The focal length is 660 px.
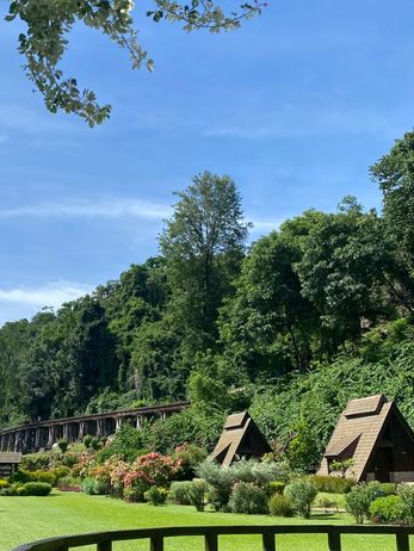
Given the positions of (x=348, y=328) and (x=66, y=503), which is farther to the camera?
(x=348, y=328)

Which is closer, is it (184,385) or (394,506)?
(394,506)

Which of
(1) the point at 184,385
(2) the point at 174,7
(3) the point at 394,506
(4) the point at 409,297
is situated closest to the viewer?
(2) the point at 174,7

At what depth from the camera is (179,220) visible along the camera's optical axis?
2507 inches

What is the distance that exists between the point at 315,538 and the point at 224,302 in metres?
44.0

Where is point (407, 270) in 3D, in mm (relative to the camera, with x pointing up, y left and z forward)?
(292, -14382, 49514)

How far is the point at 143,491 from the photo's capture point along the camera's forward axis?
2957 cm

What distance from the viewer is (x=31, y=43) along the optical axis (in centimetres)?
432

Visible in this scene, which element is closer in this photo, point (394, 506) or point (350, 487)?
point (394, 506)

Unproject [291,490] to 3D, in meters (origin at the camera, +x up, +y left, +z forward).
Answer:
(-6.79, -2.64, 20.68)

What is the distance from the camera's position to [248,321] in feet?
167

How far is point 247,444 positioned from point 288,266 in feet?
66.2

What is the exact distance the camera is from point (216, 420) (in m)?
42.3

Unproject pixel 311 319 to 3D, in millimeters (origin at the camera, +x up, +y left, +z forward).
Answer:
(-3425, -7977, 51568)

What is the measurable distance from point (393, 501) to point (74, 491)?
28.7 m

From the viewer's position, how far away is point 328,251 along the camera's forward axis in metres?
47.1

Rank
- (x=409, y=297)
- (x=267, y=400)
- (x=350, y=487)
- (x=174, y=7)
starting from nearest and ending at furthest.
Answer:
(x=174, y=7)
(x=350, y=487)
(x=267, y=400)
(x=409, y=297)

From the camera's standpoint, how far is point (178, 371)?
7543 cm

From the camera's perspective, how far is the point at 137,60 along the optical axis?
4556mm

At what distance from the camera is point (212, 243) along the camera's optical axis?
64579 millimetres

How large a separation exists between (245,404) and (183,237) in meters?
23.5

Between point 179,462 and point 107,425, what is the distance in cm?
4392

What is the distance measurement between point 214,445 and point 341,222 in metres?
18.4
